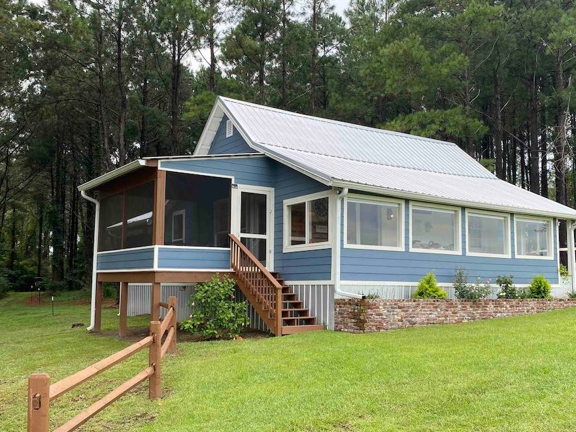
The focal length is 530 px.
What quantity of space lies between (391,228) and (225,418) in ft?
25.3

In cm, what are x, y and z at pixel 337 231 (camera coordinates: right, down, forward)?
(104, 32, 1108)

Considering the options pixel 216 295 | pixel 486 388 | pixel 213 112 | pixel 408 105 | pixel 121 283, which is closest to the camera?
pixel 486 388

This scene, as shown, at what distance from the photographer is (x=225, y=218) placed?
499 inches

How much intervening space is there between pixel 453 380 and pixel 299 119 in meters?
12.0

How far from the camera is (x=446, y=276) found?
1293cm

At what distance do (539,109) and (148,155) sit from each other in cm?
2090

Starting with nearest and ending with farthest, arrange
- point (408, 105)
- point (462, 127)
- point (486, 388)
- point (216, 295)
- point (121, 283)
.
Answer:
1. point (486, 388)
2. point (216, 295)
3. point (121, 283)
4. point (462, 127)
5. point (408, 105)

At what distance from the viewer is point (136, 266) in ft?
39.3

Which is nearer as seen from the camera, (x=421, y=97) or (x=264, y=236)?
(x=264, y=236)

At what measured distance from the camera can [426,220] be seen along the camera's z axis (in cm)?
1275

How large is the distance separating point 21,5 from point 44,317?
43.1ft

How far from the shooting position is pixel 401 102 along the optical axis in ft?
92.7

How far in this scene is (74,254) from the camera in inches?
1414

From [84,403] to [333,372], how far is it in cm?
307

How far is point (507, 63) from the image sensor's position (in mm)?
25658

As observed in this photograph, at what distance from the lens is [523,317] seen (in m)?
11.4

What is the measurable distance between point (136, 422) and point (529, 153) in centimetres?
3091

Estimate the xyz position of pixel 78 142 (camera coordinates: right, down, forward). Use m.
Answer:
(-12.08, -4.19, 31.99)

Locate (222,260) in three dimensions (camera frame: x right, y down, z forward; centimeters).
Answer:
(-144, 100, 1196)

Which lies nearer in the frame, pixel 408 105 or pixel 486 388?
pixel 486 388

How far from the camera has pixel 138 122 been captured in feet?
94.1

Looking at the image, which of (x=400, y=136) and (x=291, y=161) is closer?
(x=291, y=161)
